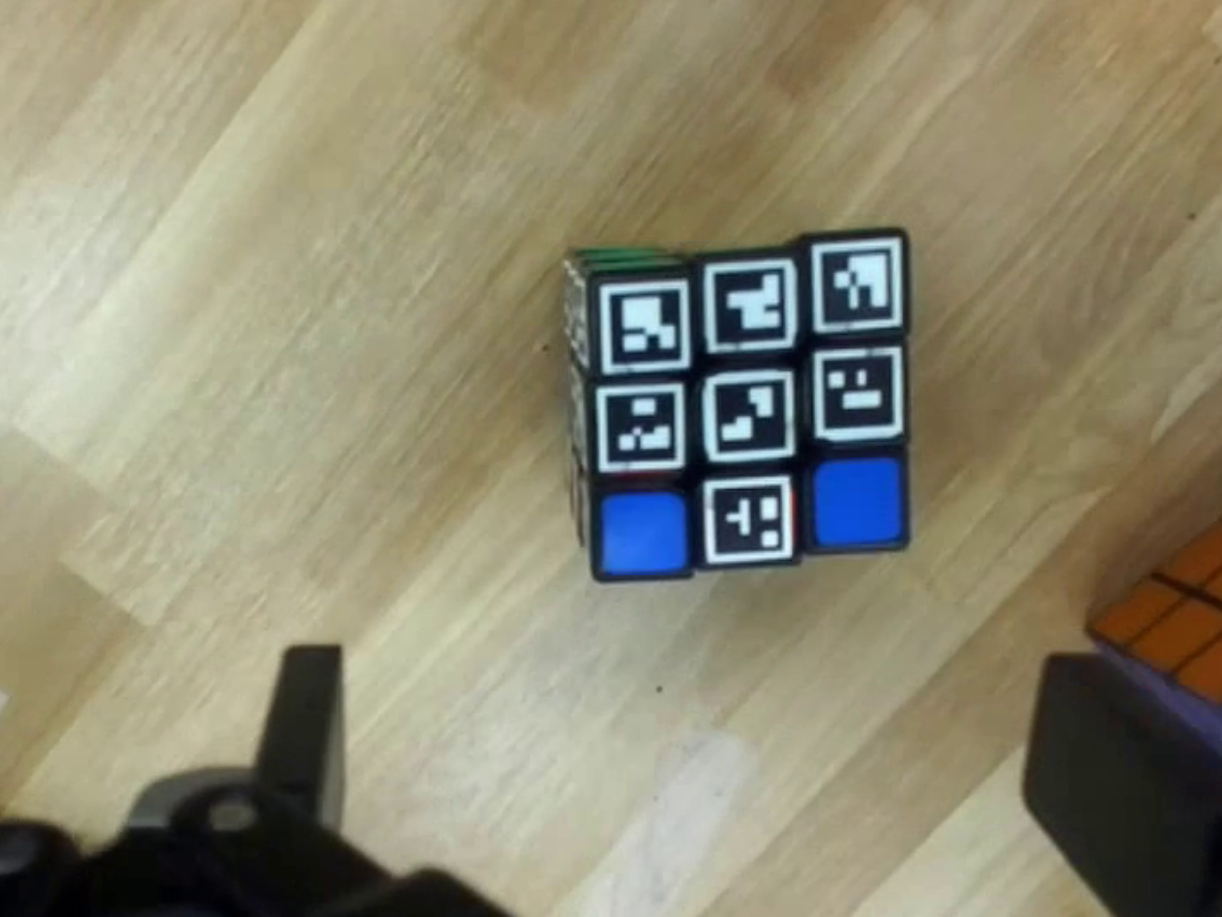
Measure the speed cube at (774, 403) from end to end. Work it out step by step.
Real span ≈ 5.7 cm
Edge pixels: (572, 417), (906, 395)
Span in pixels = √((906 − 572)² + (417 − 395)²) = 335 px
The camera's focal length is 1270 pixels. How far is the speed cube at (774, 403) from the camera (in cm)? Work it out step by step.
Depth = focal length × real span / span in pixels = 1270 × 5.7 / 335 = 21.6 cm
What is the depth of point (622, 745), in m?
0.29
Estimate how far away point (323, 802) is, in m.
0.13
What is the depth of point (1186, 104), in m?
0.26
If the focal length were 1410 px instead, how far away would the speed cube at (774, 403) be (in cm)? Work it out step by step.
Depth = focal length × real span / span in pixels = 1410 × 5.7 / 335 = 24.0 cm
